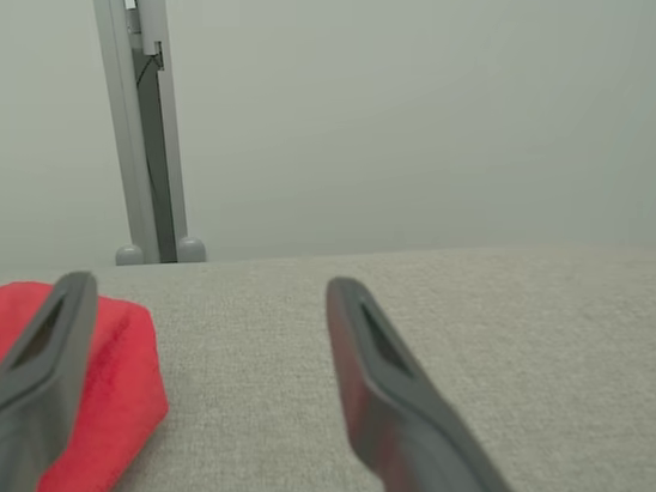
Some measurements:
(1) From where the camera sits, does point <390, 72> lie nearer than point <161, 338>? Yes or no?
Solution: No.
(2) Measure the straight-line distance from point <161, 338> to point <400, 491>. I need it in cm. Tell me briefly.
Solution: distance from point <161, 338> to point <400, 491> is roughly 28.0 centimetres
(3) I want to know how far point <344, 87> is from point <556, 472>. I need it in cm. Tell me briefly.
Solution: As the crow flies, point <344, 87> to point <556, 472> is 55.7 centimetres.
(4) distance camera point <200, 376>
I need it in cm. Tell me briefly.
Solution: The distance between the lens and point <200, 376> is 30.1 centimetres.
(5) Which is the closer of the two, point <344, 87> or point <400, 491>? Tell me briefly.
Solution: Point <344, 87> and point <400, 491> differ in depth, and the closer of them is point <400, 491>.
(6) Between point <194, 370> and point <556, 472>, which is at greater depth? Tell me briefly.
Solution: Checking point <194, 370> against point <556, 472>, the farther from the camera turns out to be point <194, 370>.
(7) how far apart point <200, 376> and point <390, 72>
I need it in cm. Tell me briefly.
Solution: In the real scene, point <200, 376> and point <390, 72> are separated by 53.0 centimetres, point to point.
